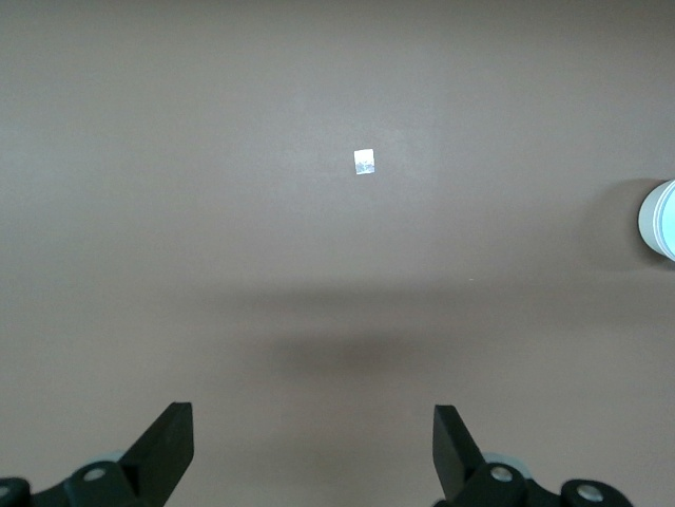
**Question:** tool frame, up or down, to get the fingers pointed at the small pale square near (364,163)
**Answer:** You'd move up.

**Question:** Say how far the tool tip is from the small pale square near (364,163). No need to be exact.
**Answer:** It's 42 cm.

